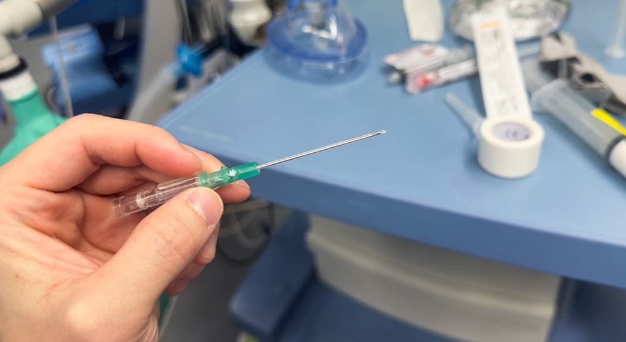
The roll of white medical tape — depth? (in cm) Return JSON.
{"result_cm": 57}
The roll of white medical tape less wide than 9 centimeters? Return JSON.
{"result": true}
